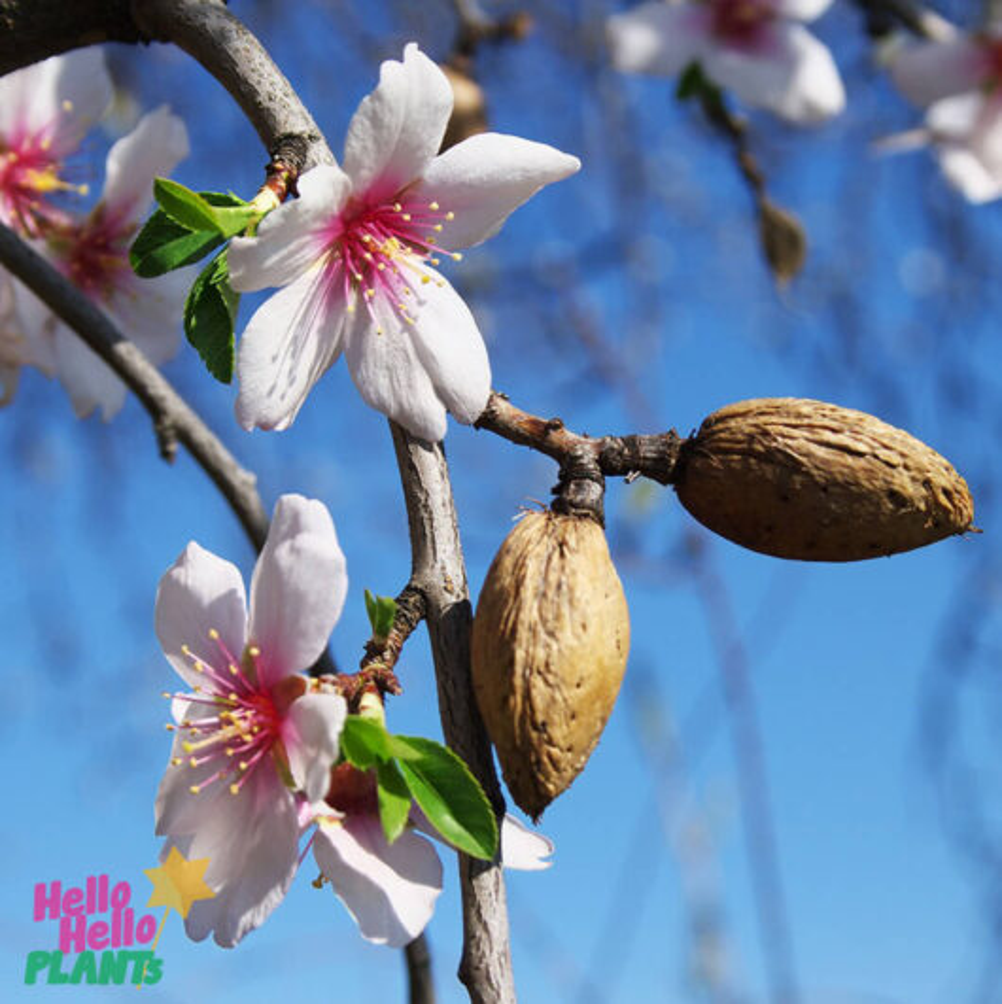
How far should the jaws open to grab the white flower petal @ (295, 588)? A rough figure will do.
My estimate is 1 centimetre.
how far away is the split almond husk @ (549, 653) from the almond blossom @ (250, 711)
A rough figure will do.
Looks like 4 centimetres.
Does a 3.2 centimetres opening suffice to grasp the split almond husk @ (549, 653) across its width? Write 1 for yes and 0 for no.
1
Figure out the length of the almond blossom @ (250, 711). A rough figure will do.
Looks like 5 centimetres.
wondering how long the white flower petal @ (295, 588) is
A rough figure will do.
Roughly 2 centimetres.
